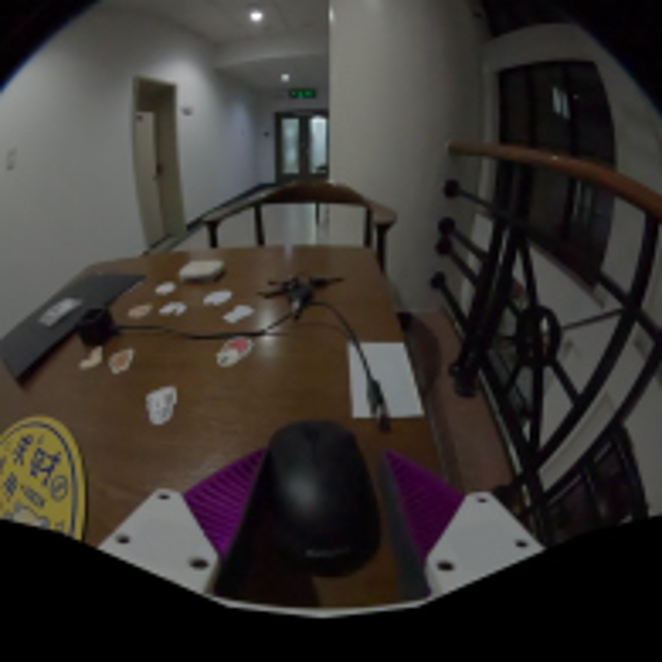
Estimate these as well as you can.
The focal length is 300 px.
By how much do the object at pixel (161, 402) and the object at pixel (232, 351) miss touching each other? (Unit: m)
0.052 m.
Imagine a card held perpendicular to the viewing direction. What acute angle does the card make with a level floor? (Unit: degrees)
56 degrees.
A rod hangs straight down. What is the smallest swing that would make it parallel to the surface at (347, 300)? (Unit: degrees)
90 degrees.
